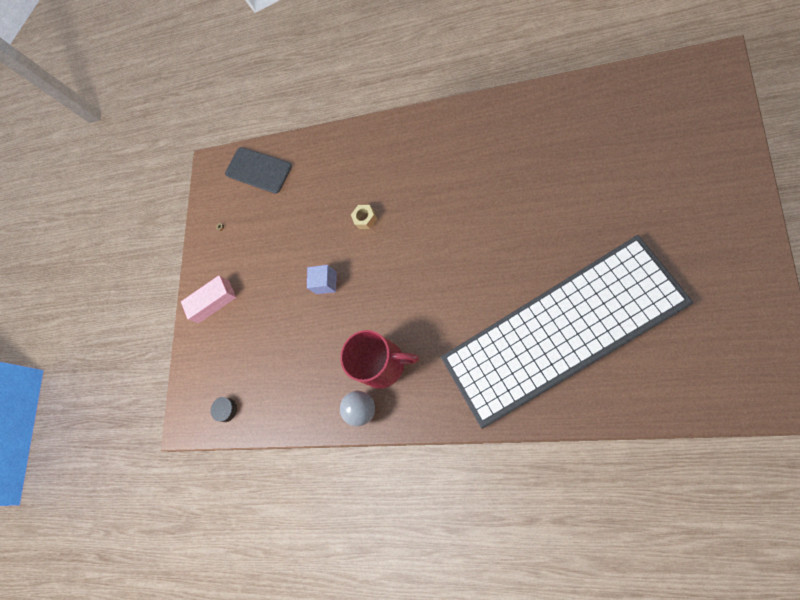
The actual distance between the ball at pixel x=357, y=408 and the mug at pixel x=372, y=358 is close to 10 centimetres.
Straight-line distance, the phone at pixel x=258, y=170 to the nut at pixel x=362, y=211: 26 centimetres.
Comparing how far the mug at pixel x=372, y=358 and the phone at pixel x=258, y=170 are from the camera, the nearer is the mug.
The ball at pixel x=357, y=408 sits 90 centimetres from the camera.
